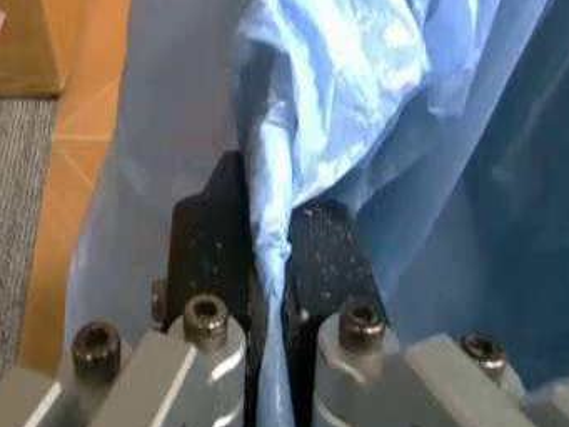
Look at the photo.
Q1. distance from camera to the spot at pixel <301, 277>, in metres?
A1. 0.100

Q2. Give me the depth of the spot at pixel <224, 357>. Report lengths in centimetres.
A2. 8.6

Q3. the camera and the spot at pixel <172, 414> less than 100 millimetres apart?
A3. Yes.

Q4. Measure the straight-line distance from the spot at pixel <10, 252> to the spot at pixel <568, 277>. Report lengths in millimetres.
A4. 439

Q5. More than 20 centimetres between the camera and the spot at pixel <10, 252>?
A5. Yes.

